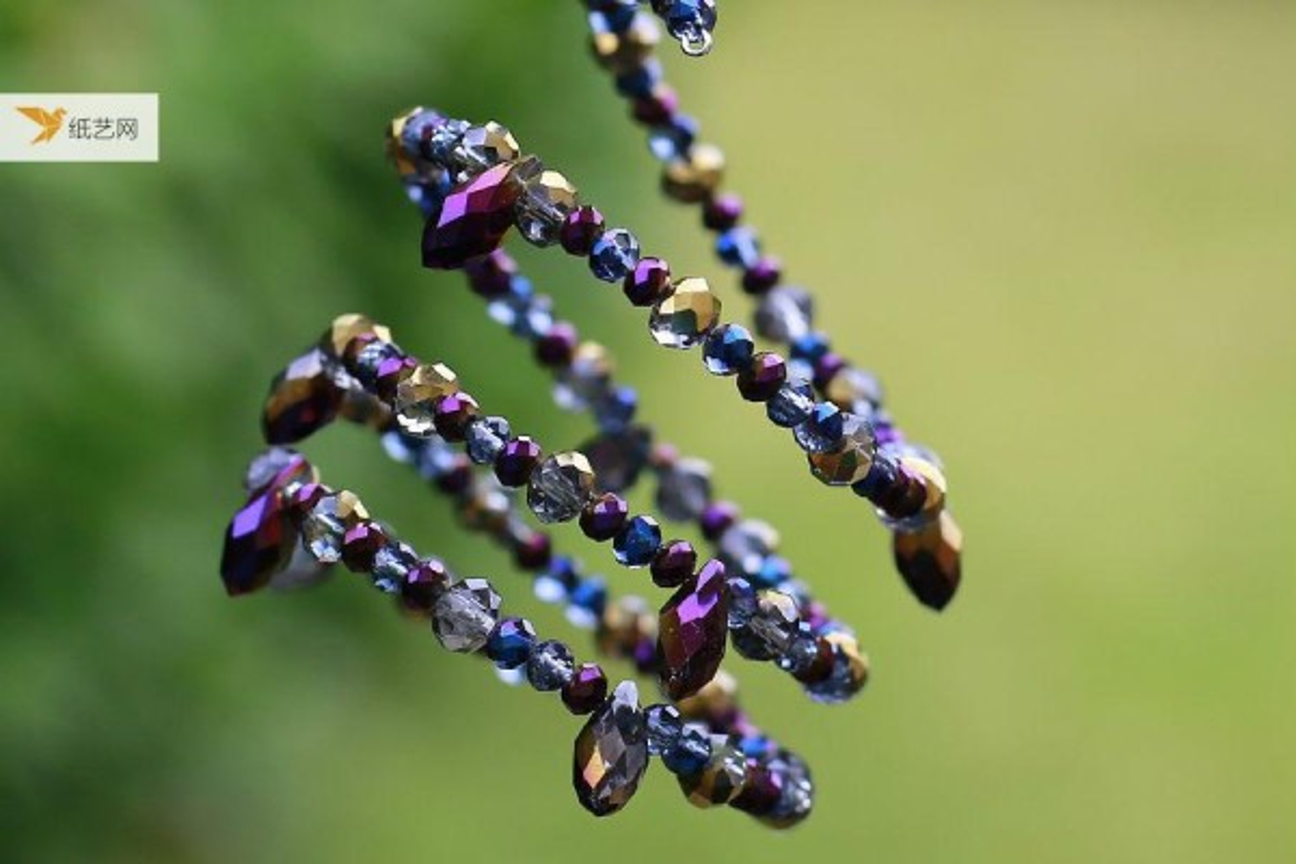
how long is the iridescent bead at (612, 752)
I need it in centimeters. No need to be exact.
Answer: 1 cm.
